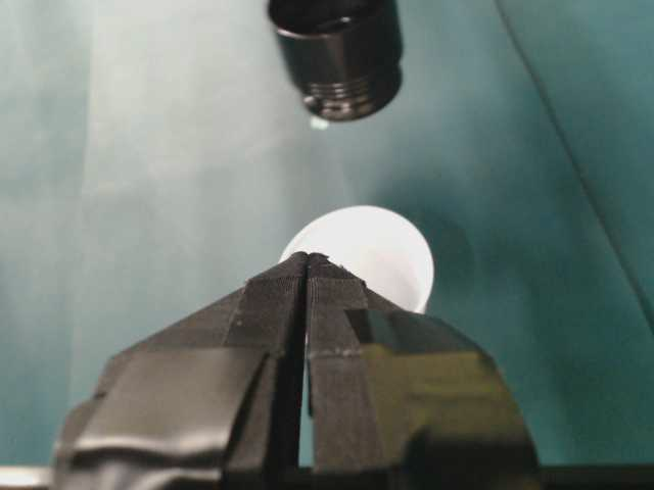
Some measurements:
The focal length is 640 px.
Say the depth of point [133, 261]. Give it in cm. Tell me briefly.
I'd say 43.6 centimetres.

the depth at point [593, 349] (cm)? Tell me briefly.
Somewhere near 34.1 centimetres.

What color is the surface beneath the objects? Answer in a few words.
Teal green

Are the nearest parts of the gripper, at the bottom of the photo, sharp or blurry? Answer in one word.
Blurry

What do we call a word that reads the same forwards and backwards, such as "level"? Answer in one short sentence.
It is called a palindrome.

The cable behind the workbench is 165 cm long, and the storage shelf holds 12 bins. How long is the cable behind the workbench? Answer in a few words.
165 cm

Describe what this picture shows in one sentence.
A dark gripper reaches toward a round white cup on a teal surface, with a shiny black cylindrical object beyond it.

